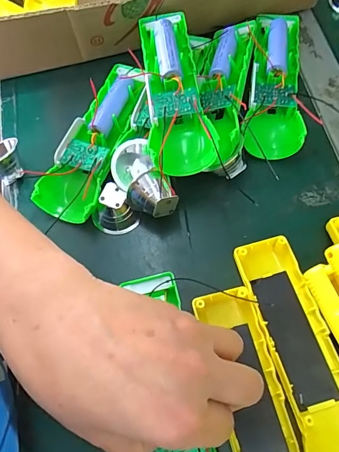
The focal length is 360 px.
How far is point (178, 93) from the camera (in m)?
0.28
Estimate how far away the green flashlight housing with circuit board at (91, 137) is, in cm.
31.7
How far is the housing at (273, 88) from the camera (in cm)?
33.4
